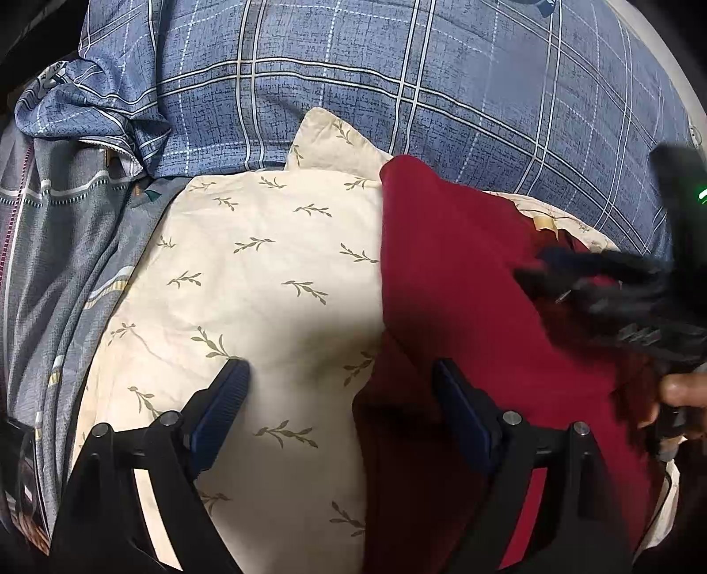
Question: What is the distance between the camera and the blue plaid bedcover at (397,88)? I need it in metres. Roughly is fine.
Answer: 0.19 metres

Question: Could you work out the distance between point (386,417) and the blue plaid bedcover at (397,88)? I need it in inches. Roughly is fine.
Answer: 10 inches

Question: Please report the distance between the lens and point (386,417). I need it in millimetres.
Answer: 106 millimetres

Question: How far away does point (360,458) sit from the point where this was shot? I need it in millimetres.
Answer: 98 millimetres

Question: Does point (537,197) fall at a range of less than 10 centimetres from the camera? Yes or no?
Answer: no

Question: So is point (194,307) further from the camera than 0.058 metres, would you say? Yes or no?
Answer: yes

